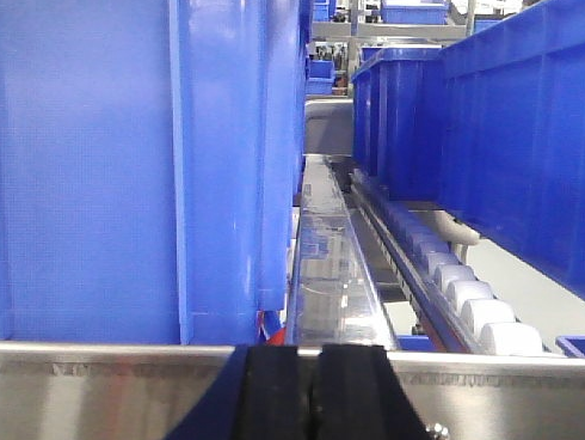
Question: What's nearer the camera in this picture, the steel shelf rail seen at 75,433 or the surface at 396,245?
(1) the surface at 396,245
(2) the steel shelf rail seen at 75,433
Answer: 2

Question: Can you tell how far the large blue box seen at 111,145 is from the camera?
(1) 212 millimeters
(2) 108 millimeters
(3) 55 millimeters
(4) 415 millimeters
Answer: 1

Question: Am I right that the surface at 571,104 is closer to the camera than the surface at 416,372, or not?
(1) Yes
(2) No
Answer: 2

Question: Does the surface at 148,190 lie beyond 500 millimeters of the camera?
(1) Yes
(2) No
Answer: 2

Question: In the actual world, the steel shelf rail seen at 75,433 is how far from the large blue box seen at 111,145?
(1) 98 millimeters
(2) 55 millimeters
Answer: 1

